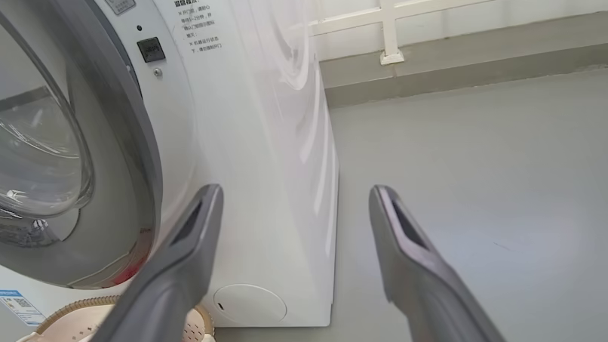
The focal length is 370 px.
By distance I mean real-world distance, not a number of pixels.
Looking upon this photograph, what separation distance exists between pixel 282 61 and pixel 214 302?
374 millimetres

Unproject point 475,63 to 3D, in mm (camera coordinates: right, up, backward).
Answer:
(516, 324, -1136)

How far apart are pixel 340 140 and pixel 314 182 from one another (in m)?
0.517

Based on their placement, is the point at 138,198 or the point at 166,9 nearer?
the point at 166,9

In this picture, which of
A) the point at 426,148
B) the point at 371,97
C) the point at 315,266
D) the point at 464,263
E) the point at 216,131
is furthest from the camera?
the point at 371,97

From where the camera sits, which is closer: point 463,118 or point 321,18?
point 463,118

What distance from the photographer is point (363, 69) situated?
1.283m

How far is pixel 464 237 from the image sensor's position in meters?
0.705

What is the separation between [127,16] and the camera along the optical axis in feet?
1.123

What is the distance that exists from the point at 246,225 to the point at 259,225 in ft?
0.054

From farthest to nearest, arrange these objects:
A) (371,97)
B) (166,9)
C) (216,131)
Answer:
1. (371,97)
2. (216,131)
3. (166,9)

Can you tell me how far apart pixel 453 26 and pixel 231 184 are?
4.000ft

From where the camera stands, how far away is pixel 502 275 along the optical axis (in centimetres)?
62.4

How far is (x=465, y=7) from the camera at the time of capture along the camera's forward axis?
4.262 ft

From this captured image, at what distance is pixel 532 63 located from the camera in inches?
43.69

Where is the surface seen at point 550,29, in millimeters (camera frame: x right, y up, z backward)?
(796, 457, -1215)

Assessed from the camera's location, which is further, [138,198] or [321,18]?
[321,18]

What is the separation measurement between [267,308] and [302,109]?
30.6 cm

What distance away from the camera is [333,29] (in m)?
1.266

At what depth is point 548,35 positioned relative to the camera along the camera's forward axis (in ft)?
3.897

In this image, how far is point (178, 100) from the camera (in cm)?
38.7

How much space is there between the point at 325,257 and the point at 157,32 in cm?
42.0

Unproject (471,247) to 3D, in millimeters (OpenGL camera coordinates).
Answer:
(300, -137, -682)
